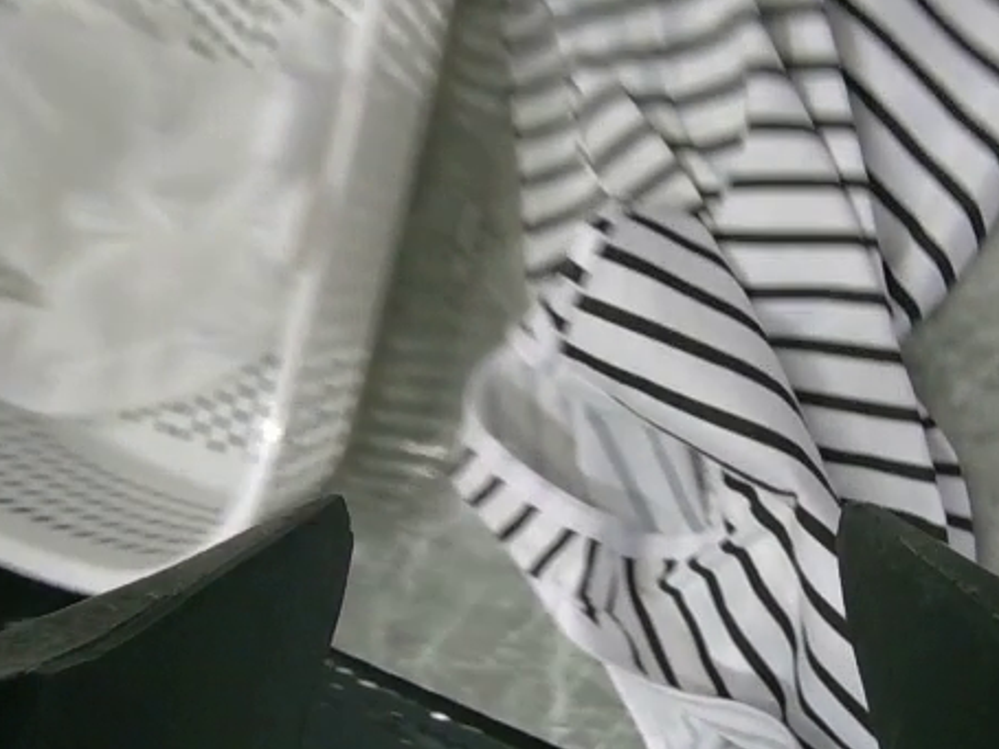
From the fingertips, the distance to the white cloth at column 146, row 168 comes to 12.6 in.
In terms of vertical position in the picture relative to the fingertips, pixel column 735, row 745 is further down.
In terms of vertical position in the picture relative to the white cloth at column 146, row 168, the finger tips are further down.
